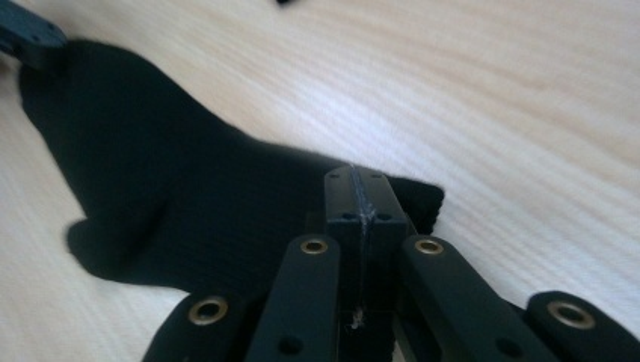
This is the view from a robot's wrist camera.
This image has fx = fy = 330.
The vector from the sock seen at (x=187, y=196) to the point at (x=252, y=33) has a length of 11 centimetres.
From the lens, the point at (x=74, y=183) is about 17 centimetres away.
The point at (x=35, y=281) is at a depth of 15 centimetres.
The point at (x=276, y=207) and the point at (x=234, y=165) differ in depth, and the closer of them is the point at (x=276, y=207).
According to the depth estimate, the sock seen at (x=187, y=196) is 15 centimetres from the camera.
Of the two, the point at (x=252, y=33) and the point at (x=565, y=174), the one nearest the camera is the point at (x=565, y=174).
